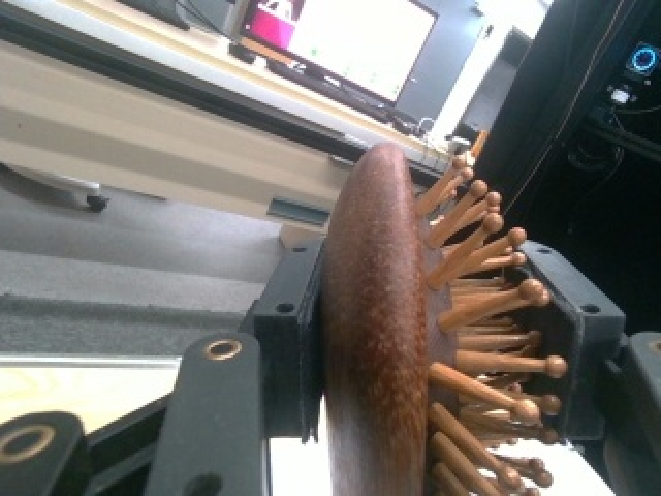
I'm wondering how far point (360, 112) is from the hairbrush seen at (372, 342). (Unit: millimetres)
~1512 millimetres
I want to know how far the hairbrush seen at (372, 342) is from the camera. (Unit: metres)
~0.072 metres
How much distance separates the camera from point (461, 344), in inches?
~3.6 inches
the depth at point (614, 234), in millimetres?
~1217 millimetres
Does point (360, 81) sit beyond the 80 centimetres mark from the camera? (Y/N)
Y
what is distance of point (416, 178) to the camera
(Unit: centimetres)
~118.6 centimetres
